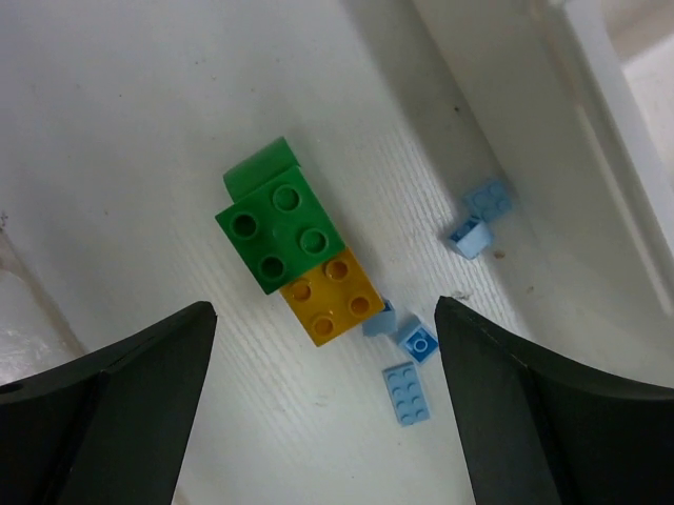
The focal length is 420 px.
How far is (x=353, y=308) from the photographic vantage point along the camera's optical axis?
158 mm

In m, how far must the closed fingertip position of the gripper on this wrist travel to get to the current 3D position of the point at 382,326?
0.054

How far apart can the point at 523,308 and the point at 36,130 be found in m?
0.237

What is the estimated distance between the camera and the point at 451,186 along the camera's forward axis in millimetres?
190

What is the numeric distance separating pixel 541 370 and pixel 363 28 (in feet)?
0.507

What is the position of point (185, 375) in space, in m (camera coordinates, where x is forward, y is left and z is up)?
(0.123, 0.046, -0.036)

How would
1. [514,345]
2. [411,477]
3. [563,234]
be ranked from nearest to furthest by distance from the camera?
[514,345], [563,234], [411,477]

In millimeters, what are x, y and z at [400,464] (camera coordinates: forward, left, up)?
(218, -33, -110)

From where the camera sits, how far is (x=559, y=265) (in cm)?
19.2

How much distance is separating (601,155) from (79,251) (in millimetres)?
205

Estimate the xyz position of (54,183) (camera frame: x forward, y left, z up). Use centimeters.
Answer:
(18.1, 12.6, 3.2)

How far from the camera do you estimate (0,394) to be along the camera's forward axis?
0.074 metres

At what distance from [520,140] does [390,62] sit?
0.216 ft

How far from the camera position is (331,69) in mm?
178

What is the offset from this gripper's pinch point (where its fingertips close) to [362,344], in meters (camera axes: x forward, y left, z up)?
(0.054, -0.017, -0.024)

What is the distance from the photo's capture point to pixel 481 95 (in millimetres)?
162

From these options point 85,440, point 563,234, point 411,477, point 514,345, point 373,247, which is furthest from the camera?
point 411,477

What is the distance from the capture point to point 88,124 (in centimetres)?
17.7

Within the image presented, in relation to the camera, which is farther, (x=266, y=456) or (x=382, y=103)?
(x=266, y=456)

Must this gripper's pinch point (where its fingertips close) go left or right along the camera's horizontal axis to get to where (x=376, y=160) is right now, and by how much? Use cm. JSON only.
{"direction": "right", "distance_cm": 2.2}

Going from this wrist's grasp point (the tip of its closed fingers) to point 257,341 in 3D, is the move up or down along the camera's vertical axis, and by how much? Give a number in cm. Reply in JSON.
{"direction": "down", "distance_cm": 2.2}

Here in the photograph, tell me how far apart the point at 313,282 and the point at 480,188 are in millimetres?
88

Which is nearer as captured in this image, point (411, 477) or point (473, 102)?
point (473, 102)

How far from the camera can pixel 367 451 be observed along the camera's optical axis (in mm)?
215

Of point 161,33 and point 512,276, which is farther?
point 512,276

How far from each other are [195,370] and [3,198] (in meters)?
0.130

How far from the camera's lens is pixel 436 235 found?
0.638 feet
